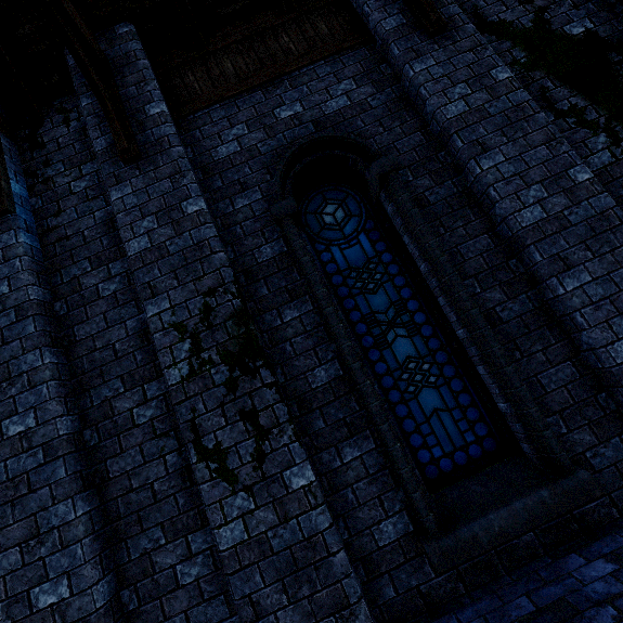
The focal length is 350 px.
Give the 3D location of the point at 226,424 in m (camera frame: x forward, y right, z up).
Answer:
(3.25, -0.79, -1.04)

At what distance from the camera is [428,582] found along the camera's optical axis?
313cm

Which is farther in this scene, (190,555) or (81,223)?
(81,223)

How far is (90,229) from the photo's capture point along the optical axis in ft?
13.6

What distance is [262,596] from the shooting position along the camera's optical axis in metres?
2.93

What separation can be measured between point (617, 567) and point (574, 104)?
469 centimetres

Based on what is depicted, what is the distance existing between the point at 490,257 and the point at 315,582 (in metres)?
3.48

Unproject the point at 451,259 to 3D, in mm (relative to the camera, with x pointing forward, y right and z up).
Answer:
(3768, 1515, 571)

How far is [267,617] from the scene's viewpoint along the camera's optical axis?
2.90 m

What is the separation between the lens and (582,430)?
3.32 meters

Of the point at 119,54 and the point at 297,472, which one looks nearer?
the point at 297,472

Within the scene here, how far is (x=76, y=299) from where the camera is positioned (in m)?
3.94

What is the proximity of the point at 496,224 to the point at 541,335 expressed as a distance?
4.09 ft

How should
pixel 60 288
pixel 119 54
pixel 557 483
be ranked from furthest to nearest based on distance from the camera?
pixel 119 54
pixel 60 288
pixel 557 483

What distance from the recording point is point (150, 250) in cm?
370

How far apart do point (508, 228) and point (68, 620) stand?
5.40 metres

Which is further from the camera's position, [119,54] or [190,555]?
[119,54]

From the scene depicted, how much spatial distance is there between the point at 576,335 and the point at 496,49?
373cm

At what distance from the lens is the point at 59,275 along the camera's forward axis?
402 cm

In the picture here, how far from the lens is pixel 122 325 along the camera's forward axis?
12.6 feet

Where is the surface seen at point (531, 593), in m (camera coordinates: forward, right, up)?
(2.79, 1.69, -2.17)

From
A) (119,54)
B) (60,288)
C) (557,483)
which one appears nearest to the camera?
(557,483)

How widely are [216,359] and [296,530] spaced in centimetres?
165
